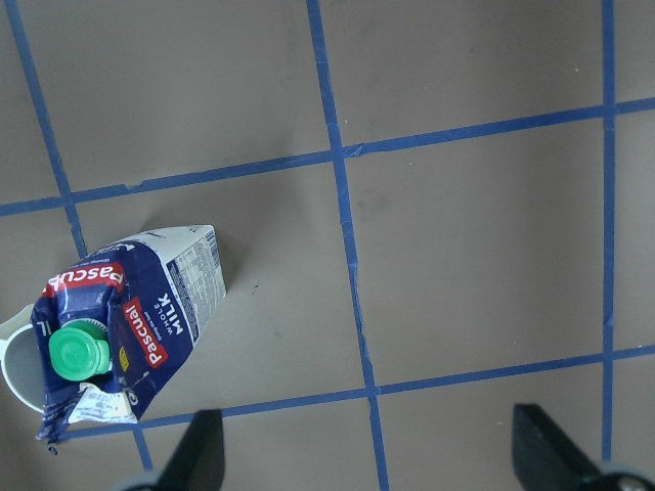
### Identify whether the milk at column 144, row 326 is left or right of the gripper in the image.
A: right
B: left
B

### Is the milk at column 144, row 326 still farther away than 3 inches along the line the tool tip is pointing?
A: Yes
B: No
A

